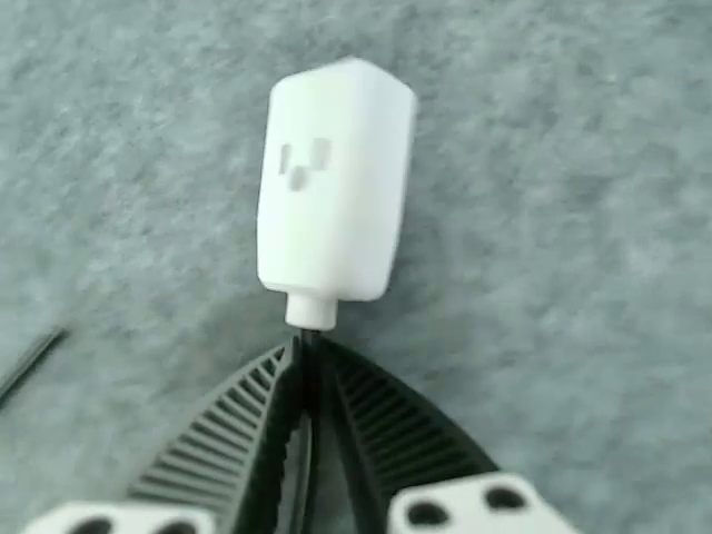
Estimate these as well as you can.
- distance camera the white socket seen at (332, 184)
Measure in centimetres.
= 10.0
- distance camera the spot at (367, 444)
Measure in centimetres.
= 8.8
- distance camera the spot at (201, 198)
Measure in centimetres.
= 13.4
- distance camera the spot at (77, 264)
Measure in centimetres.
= 13.7
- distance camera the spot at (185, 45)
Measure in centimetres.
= 14.7
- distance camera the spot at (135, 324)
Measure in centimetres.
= 13.0
